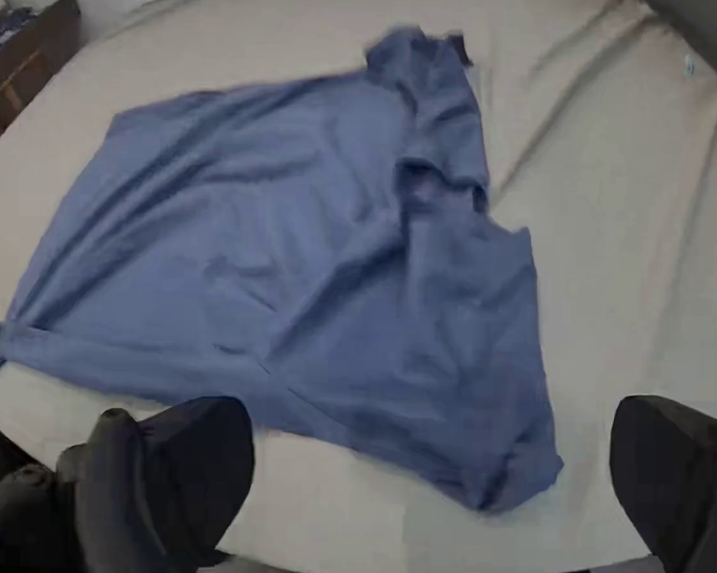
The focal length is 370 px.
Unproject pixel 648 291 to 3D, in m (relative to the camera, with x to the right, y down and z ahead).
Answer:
(0.242, 0.012, 0.243)

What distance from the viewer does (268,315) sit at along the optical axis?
0.984 ft

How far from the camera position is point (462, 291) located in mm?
276

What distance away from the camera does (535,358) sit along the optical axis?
0.772ft

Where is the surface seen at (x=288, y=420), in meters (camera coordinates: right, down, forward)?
(-0.053, 0.097, 0.257)

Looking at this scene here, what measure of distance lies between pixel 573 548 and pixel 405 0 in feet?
2.929

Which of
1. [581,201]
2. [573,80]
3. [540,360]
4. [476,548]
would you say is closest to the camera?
[476,548]

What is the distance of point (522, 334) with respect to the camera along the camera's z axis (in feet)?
0.815

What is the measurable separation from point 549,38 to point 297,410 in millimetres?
659

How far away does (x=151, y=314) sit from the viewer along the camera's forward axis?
324 mm

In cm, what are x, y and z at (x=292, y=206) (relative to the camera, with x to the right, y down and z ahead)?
(-6.5, -7.6, 35.0)

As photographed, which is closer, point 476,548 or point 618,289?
point 476,548

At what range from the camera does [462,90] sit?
14.88 inches

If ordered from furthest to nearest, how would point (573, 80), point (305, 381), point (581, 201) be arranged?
point (573, 80) → point (581, 201) → point (305, 381)

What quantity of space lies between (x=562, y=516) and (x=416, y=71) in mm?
475

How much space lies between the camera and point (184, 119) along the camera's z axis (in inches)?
19.03

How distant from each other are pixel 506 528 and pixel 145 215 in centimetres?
45.2

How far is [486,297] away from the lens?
0.271 metres

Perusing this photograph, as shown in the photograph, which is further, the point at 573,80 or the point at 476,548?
the point at 573,80

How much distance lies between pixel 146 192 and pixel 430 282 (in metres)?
0.360

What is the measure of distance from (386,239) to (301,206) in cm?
10.0

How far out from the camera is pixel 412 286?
0.924ft
